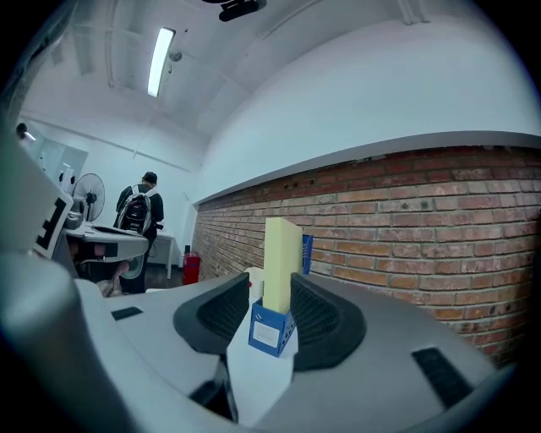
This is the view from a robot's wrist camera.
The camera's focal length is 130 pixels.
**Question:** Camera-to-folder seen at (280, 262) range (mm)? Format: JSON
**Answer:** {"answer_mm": 254}

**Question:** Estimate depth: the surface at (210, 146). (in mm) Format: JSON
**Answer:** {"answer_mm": 2397}

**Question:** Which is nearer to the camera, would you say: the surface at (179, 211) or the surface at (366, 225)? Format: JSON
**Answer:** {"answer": "surface at (366, 225)"}

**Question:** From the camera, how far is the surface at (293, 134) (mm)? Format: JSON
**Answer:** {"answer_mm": 687}

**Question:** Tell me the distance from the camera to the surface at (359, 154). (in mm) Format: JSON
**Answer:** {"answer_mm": 467}

